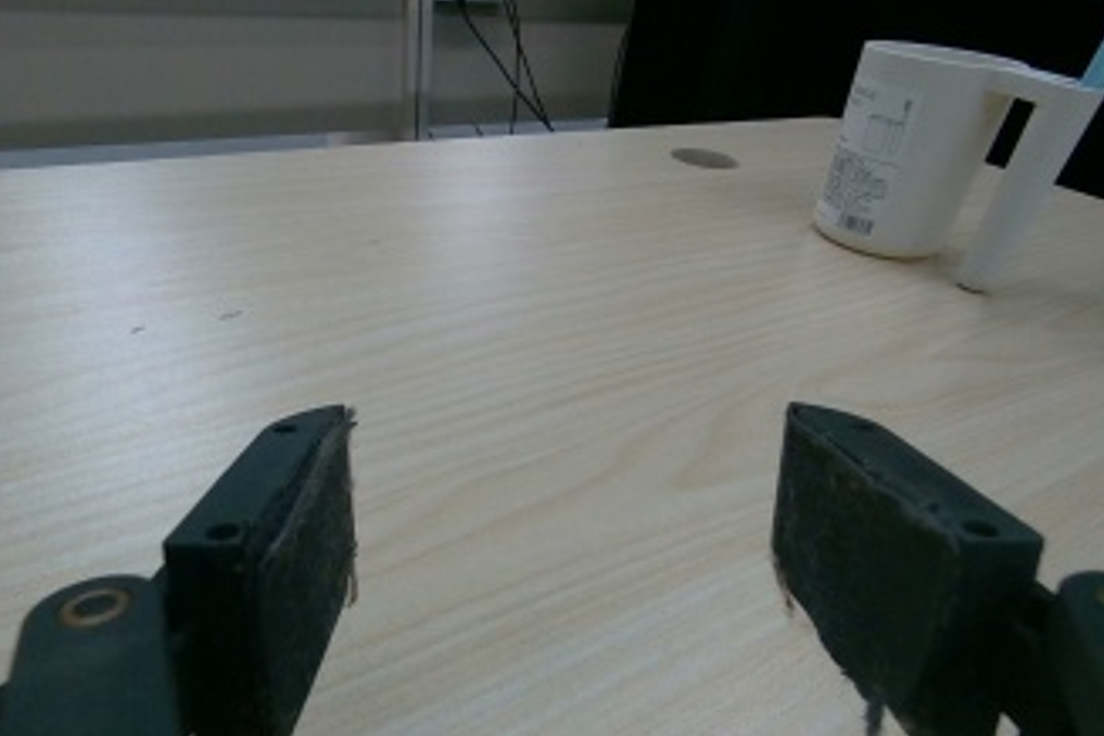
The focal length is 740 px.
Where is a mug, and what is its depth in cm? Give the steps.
Position in the image: (909, 150)
Endpoints: (842, 123), (1047, 192)
Apparent span = √((1047 − 842)² + (192 − 123)²) = 216 px
Actual span ≈ 9.8 cm
Depth = focal length × actual span / apparent span = 740 × 9.8 / 216 = 33.6 cm
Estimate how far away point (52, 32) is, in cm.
125.6
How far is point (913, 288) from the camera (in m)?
0.37
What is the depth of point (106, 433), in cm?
21.6
